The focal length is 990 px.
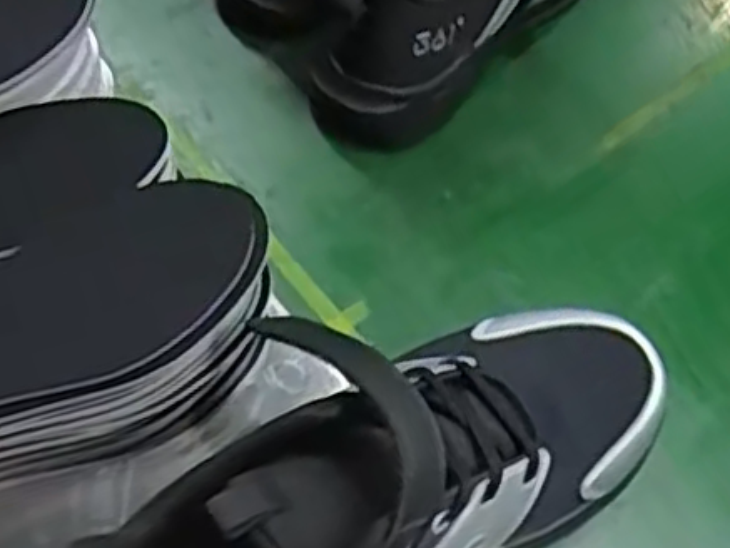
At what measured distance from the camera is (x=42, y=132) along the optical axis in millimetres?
445

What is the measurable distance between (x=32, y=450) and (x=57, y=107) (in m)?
0.156

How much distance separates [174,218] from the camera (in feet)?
1.418

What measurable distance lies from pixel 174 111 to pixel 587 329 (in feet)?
0.884

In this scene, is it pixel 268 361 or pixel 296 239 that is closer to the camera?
pixel 268 361

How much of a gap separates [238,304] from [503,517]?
0.135 m

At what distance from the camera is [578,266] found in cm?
54.1

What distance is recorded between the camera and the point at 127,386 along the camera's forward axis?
0.402 meters

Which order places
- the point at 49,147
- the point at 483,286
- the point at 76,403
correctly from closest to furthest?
the point at 76,403
the point at 49,147
the point at 483,286

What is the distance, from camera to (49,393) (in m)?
0.388

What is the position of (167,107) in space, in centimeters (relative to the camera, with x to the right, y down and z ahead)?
(-11.4, -9.6, 56.3)

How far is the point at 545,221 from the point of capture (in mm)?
552

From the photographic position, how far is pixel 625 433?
0.422 metres

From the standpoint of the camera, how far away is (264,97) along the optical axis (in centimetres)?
59.0

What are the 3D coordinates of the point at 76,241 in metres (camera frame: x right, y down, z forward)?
(-0.126, -0.014, 0.426)

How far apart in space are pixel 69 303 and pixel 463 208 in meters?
0.232

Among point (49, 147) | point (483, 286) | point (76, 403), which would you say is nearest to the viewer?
point (76, 403)

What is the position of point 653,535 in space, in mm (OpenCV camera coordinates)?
(134, 121, 479)

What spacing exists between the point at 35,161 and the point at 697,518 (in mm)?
348

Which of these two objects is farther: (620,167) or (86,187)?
(620,167)

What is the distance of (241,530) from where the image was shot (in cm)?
33.5

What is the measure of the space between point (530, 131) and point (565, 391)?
7.70 inches
